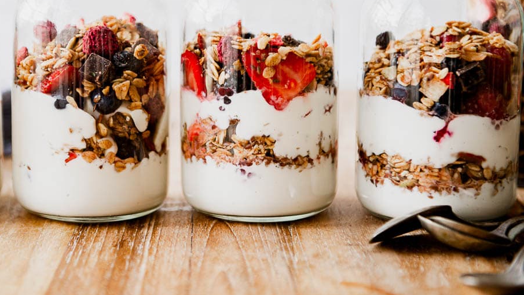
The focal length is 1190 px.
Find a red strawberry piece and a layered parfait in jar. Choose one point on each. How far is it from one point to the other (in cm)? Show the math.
Red strawberry piece: pixel (281, 77), depth ≈ 67.3 cm
Layered parfait in jar: pixel (91, 121), depth ≈ 67.5 cm
Offset across the image ≈ 11.0 cm
Depth offset = 67.5 − 67.3 = 0.2 cm
Distance = √(offset across the image² + depth offset²) = √(11.0² + 0.2²) = 11.0 cm
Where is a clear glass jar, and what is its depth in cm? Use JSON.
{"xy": [257, 79], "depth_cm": 67.1}
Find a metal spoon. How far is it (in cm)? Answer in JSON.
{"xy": [409, 222], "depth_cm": 65.5}
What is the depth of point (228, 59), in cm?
67.4
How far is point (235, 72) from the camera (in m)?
0.674
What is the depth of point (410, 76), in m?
0.669
